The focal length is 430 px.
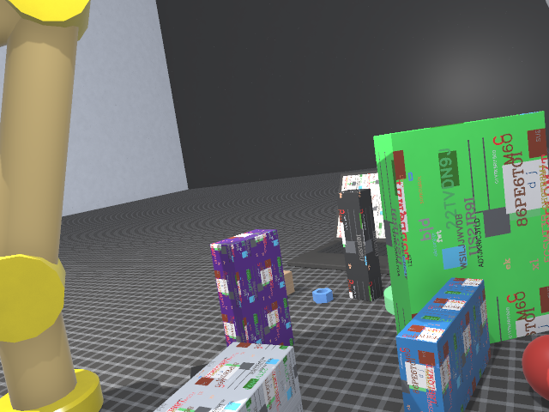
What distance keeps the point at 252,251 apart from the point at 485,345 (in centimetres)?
29.8

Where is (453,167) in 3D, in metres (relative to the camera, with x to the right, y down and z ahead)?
(0.213, -0.046, 0.514)

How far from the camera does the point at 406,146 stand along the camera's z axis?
0.503 metres

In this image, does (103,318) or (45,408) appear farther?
(103,318)

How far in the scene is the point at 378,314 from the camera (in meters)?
0.687

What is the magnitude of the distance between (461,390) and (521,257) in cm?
20.9

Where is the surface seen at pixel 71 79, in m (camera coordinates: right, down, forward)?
(-0.237, -0.148, 0.503)

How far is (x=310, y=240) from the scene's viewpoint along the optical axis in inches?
51.74

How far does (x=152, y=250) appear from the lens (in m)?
1.556

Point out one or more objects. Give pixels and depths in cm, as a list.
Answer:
- nut (322, 295): 77.1 cm
- box (469, 217): 52.3 cm

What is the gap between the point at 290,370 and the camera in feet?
1.424

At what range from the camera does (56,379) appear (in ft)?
1.617

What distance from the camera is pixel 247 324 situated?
0.558 meters

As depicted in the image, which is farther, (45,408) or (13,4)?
(45,408)

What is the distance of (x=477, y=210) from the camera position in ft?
1.718

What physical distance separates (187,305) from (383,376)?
0.479 metres

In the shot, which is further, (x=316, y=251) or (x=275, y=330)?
(x=316, y=251)

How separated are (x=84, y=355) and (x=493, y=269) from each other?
2.048 ft
